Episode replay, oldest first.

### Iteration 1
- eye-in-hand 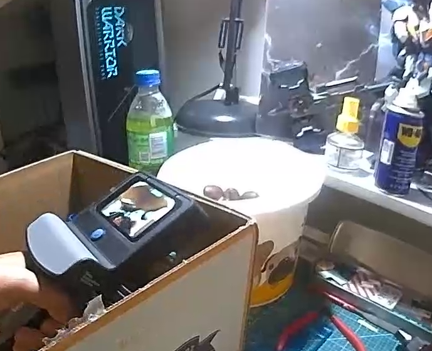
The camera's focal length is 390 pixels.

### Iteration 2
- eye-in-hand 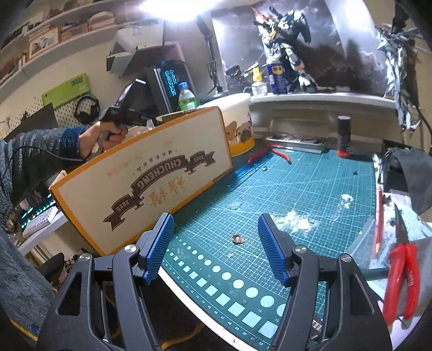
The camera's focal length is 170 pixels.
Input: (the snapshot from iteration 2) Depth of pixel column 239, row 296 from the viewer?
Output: Around 5.4 in.
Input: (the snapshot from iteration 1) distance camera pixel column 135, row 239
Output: 8.5 in or so.
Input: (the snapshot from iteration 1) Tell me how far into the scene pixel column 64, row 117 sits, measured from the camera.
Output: I'd say 25.8 in.
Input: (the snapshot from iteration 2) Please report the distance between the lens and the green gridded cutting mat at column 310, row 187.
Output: The camera is 10.2 in from the green gridded cutting mat at column 310, row 187.
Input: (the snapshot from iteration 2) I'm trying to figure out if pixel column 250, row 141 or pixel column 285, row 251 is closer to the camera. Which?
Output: Pixel column 285, row 251 is nearer the lens.
